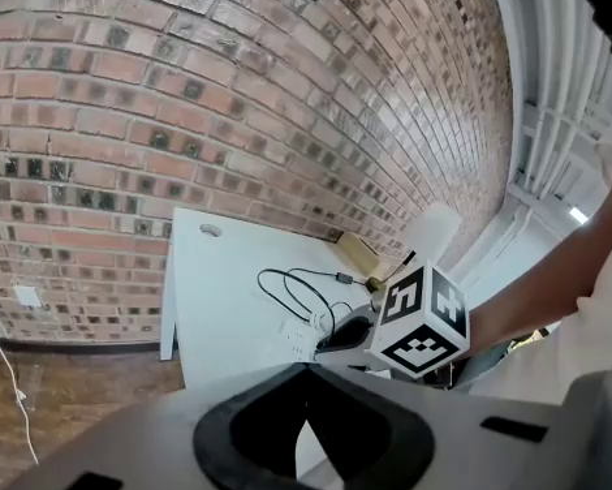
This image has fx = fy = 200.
Distance of the spot at (375, 94) from camera < 30 centimeters? (Y/N)
=> N
How distant is the spot at (341, 283) from the spot at (266, 227), in cm? Number only.
=> 31.4
distance camera the spot at (367, 154)
Report lengths in cm. Number only.
=> 69.1
